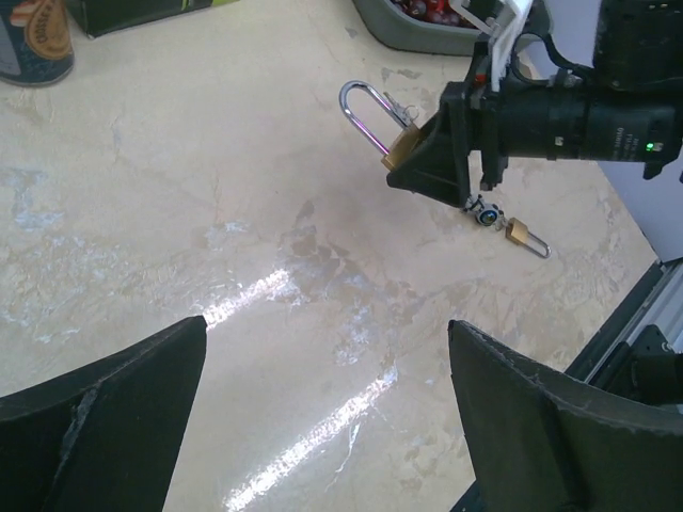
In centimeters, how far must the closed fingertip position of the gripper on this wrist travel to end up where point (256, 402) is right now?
24.2

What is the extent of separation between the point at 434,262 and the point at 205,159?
0.274m

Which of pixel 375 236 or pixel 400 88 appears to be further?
pixel 400 88

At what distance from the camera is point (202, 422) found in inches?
13.20

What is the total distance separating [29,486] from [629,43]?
309 millimetres

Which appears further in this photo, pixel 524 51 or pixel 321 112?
pixel 524 51

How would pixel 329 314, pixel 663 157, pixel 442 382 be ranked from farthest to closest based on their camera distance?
pixel 442 382 > pixel 329 314 > pixel 663 157

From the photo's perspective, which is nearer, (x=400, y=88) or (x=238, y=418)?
(x=238, y=418)

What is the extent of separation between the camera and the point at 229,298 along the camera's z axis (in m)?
0.375

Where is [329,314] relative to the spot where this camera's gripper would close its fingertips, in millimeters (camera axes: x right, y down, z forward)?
(-11, 30, 263)

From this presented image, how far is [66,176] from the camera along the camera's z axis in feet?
1.139

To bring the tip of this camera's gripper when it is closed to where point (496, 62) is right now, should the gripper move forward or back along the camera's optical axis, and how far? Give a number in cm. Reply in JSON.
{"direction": "forward", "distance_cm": 13.7}

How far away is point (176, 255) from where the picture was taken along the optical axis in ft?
1.203

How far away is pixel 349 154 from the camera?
482 millimetres

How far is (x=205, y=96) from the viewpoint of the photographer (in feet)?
1.397

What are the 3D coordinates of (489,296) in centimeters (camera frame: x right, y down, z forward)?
(17.2, 4.5, 50.8)

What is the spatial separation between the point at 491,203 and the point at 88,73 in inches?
17.95

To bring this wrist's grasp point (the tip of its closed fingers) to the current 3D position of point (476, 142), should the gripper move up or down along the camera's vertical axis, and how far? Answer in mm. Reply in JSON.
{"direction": "up", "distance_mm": 113}

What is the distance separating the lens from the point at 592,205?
66.3 centimetres

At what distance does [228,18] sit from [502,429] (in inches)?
20.31

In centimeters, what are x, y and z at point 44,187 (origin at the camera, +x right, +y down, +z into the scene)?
(-25.0, -5.9, 33.8)

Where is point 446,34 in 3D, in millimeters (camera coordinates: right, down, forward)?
(130, -298, 547)

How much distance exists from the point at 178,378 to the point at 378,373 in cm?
31.2

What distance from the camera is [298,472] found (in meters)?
0.354

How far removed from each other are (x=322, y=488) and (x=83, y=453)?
1.064ft

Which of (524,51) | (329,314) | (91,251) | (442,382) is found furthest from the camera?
(524,51)

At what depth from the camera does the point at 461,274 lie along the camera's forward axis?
1.637 ft
